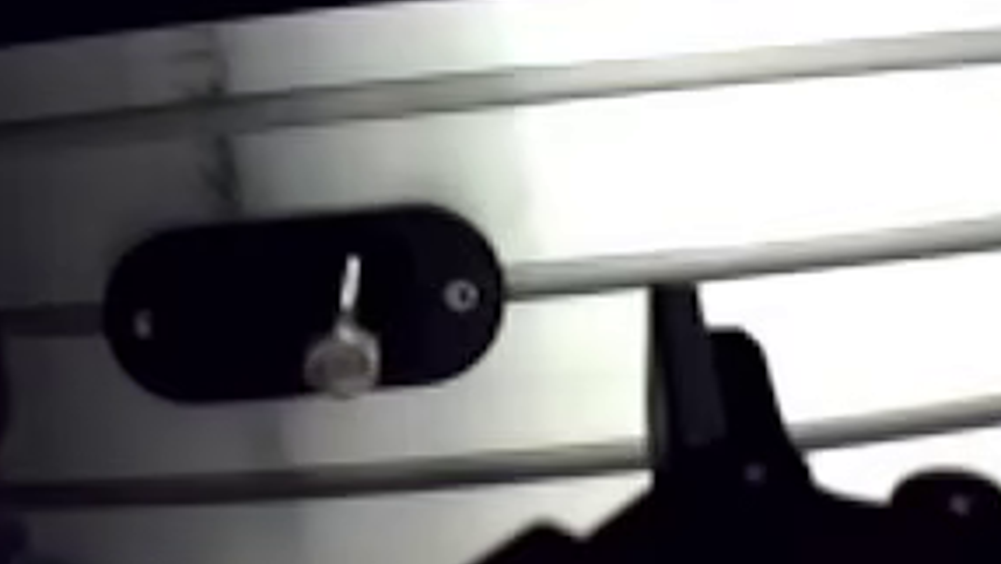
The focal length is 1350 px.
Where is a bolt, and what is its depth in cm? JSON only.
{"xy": [344, 338], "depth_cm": 29.3}
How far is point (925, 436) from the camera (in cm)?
35.3
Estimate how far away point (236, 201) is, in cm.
33.8
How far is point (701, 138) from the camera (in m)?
0.339
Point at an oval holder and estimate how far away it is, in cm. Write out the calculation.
Location: (222, 313)
Edges: (102, 325), (506, 287)
Apparent size = √((506 - 102)² + (325 - 287)²) = 406 px
True size ≈ 10.6 cm
Distance from the camera = focal length × true size / apparent size = 1350 × 10.6 / 406 = 35.2 cm
